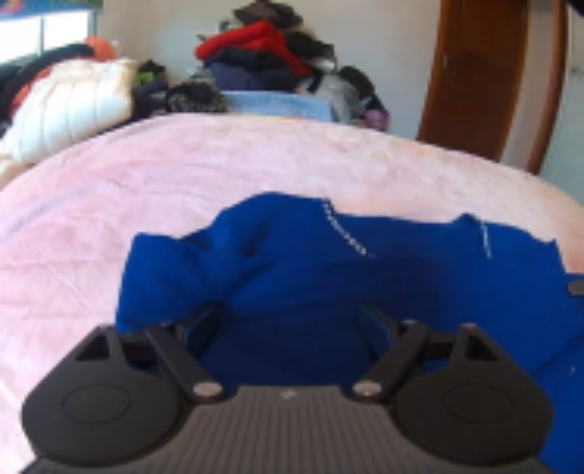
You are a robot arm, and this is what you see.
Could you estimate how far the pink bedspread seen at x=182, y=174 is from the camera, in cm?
27.6

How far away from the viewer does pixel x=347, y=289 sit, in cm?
16.6

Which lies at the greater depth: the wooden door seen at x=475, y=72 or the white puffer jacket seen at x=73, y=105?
wooden door

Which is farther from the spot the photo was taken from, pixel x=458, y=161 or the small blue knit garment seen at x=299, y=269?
pixel x=458, y=161

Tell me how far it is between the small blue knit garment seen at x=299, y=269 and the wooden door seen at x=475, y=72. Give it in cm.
251.7

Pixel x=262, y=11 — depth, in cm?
123.9

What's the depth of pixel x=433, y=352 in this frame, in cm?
8.8

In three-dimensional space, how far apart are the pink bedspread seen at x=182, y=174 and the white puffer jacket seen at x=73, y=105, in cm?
34.3

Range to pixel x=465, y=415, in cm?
4.2

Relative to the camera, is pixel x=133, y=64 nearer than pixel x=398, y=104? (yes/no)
Yes

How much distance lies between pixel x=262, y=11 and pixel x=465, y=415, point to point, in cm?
191.3

